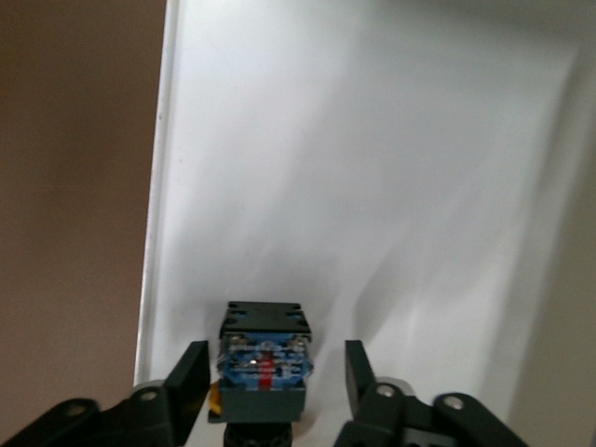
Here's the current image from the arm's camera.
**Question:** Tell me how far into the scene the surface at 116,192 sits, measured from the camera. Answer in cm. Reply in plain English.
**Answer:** From where the picture was taken, the surface at 116,192 is about 34.0 centimetres away.

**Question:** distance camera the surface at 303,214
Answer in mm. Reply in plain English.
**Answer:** In camera coordinates, the surface at 303,214 has a depth of 157 millimetres.

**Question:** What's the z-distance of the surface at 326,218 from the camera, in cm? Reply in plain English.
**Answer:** From the viewpoint of this photo, the surface at 326,218 is 15.9 centimetres away.

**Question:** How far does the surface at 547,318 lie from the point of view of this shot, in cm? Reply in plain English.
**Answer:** In this image, the depth of the surface at 547,318 is roughly 18.8 centimetres.

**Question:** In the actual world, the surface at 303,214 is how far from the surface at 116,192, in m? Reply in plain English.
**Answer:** Straight-line distance, the surface at 303,214 to the surface at 116,192: 0.254 metres.

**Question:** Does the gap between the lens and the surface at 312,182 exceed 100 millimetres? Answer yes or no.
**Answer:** yes

